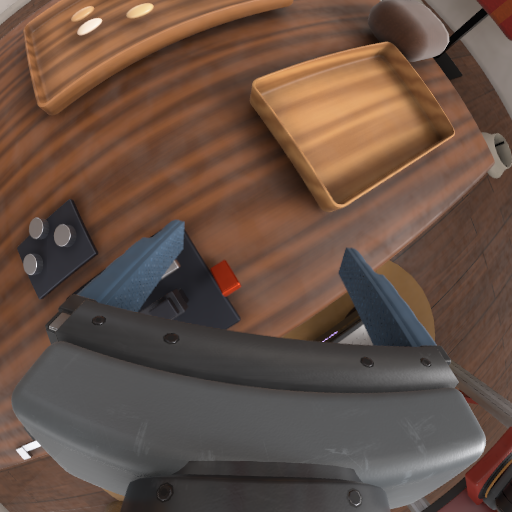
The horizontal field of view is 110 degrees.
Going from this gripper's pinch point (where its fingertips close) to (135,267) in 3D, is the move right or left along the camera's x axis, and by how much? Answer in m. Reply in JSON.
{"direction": "left", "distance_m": 0.067}

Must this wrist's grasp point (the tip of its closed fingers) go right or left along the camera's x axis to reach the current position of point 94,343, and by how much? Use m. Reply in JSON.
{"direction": "left", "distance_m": 0.051}

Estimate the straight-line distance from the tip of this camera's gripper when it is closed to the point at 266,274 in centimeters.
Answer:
16.7

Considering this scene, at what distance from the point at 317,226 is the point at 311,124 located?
0.530ft

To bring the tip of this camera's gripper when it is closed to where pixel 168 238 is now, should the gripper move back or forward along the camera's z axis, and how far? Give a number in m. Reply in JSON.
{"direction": "back", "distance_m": 0.041}

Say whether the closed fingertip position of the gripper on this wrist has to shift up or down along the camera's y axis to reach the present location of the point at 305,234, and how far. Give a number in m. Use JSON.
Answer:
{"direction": "up", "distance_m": 0.024}

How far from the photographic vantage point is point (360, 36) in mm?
390

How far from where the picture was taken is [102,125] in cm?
34.2

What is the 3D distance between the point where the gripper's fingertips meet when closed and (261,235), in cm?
16.4

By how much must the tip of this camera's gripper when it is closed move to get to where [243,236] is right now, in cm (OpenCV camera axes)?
(-2.4, -2.1, 16.0)

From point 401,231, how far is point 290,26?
1.435ft

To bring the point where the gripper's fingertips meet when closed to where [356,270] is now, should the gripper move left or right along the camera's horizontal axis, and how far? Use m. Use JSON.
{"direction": "right", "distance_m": 0.063}

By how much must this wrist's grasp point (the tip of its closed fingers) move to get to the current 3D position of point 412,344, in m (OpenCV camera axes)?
(0.063, 0.045, -0.110)

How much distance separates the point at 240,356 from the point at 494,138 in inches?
93.86

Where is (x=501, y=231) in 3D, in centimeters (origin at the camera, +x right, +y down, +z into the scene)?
(178.8, -17.8, 134.5)

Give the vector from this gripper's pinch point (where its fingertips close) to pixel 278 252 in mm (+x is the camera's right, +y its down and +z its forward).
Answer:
(25, 2, 165)

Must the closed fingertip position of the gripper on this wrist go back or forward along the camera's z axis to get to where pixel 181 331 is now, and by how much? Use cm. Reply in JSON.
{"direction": "back", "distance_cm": 13.4}

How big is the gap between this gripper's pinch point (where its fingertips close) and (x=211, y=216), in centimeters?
17.6

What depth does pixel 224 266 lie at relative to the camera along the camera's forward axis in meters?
0.338

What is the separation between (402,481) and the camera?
0.126ft
